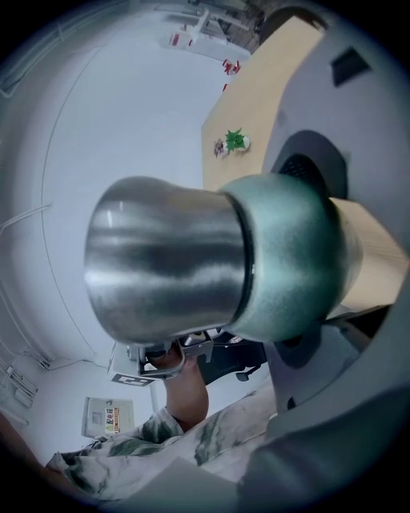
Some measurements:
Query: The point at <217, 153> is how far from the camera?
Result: 499 millimetres
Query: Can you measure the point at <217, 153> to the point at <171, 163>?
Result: 450 millimetres
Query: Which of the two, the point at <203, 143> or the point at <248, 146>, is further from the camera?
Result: The point at <203, 143>
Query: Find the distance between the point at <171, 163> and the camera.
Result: 770 millimetres
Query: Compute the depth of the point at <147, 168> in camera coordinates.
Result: 730 millimetres
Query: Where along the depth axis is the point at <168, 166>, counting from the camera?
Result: 772 millimetres
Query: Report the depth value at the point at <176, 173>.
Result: 802 millimetres
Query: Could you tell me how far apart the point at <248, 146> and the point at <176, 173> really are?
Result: 606 millimetres
